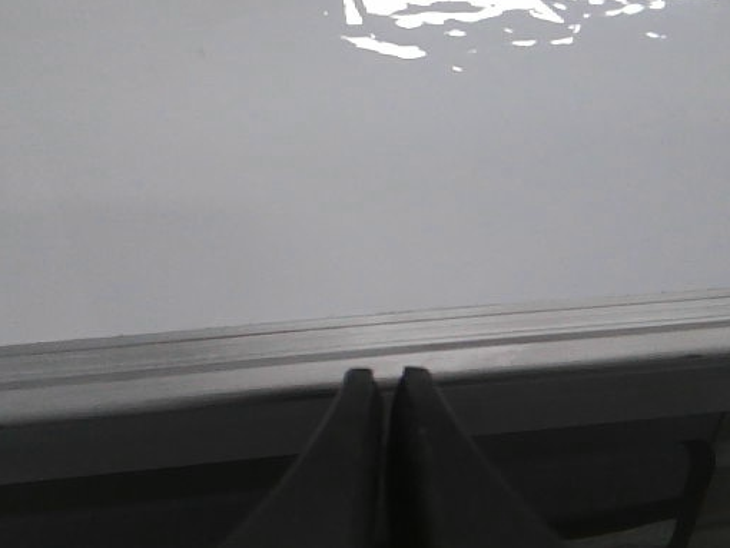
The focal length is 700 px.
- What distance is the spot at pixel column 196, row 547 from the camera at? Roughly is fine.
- around 0.22 metres
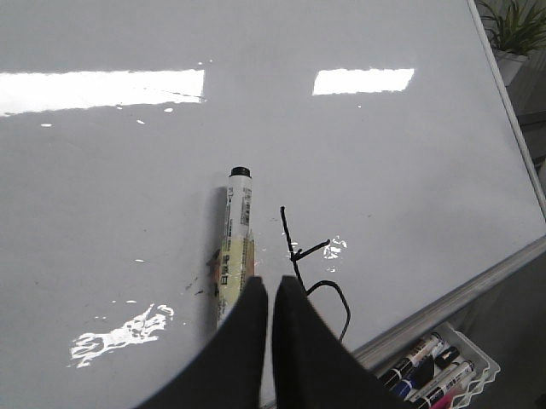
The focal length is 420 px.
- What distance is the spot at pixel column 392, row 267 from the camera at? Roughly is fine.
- around 0.38 metres
